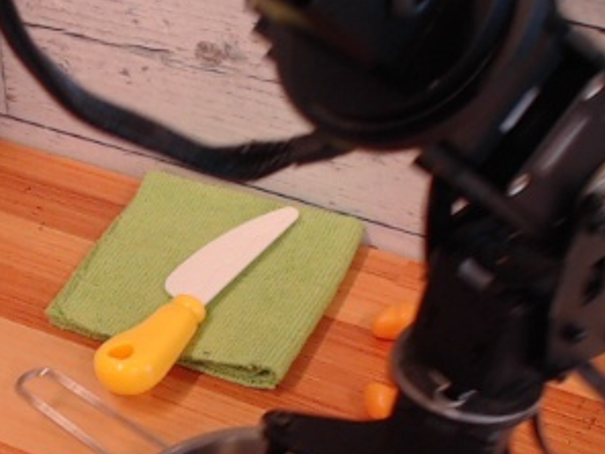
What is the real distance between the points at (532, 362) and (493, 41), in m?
0.126
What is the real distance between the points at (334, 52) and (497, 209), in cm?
12.3
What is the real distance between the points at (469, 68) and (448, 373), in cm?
12.7
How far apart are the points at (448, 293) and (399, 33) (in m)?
0.122
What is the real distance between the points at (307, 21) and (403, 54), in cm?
1.6
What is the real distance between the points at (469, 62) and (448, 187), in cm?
10.4
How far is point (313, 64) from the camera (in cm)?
21.6
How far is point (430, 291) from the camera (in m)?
0.312
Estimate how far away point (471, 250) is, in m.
0.302
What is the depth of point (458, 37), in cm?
20.0
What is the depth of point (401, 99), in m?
0.205
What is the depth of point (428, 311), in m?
0.315
